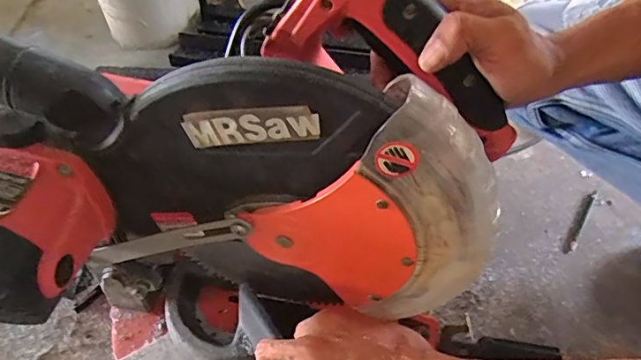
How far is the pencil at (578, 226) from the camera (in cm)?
63.1
